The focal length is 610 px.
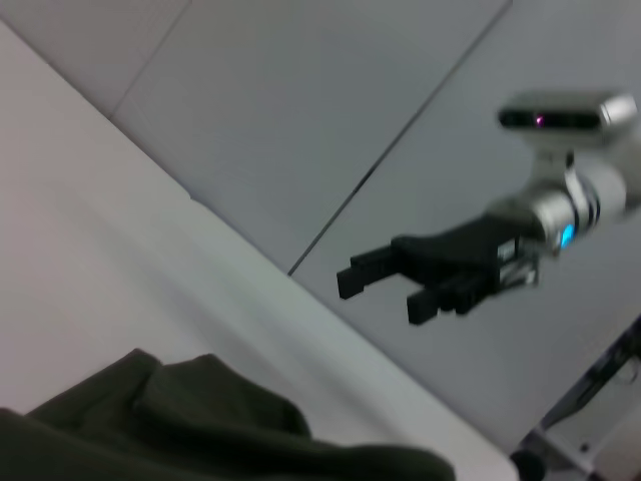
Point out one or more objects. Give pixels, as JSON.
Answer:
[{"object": "shirt", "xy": [191, 420]}]

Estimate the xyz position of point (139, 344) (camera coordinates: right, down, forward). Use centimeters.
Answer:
(-13.0, 7.4, 45.7)

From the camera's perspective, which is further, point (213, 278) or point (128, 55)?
point (128, 55)

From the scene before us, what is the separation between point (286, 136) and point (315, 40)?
0.134m

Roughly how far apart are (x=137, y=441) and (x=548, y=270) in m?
0.585

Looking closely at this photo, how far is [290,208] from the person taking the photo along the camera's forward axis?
86.1 cm

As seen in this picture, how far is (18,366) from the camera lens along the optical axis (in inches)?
13.95

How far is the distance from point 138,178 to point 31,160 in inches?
7.39

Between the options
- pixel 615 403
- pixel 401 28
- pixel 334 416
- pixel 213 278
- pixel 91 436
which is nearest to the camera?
pixel 91 436

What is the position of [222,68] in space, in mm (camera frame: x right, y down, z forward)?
(-129, -252, 876)

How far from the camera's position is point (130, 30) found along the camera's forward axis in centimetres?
91.5

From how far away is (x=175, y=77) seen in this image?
89.9 centimetres

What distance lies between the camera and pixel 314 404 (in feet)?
1.847

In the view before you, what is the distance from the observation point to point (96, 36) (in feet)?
3.056

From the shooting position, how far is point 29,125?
0.694m

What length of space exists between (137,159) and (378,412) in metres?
0.488

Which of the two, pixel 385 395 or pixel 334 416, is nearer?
pixel 334 416

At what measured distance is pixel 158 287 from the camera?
1.842 feet
